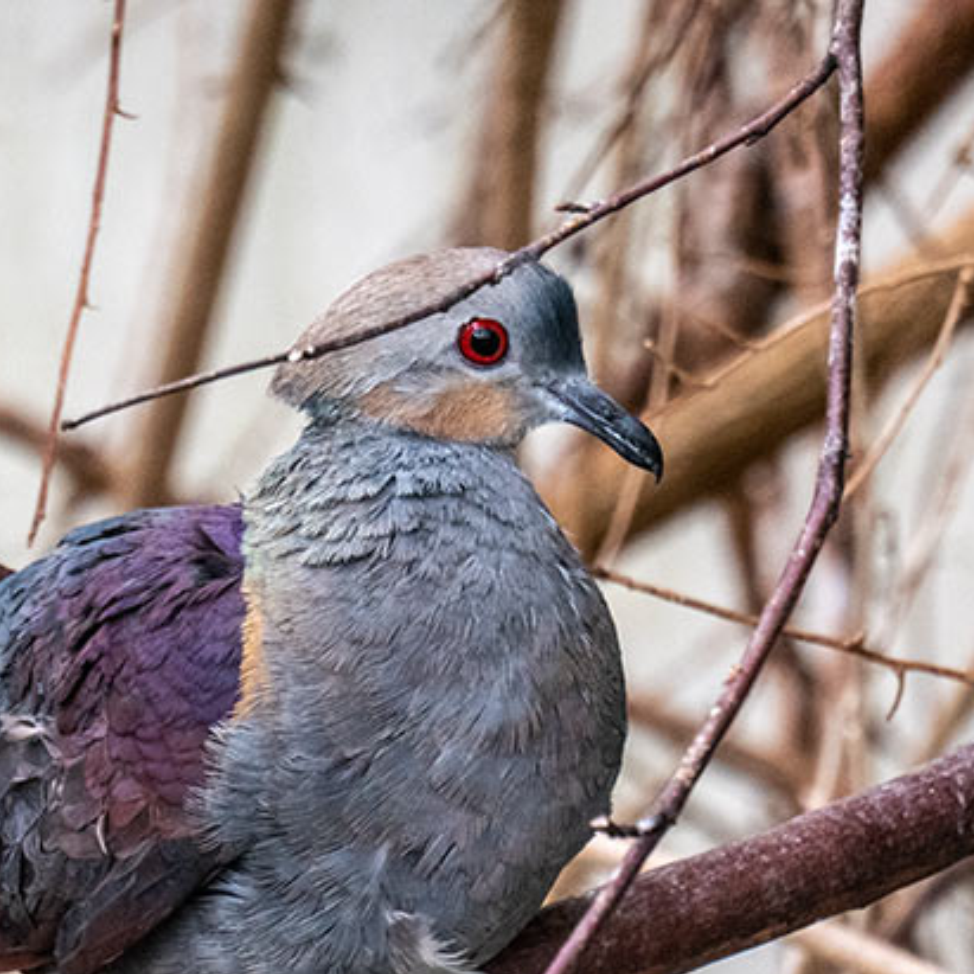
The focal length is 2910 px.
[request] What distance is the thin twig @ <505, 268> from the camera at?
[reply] 19.2 inches, roughly.
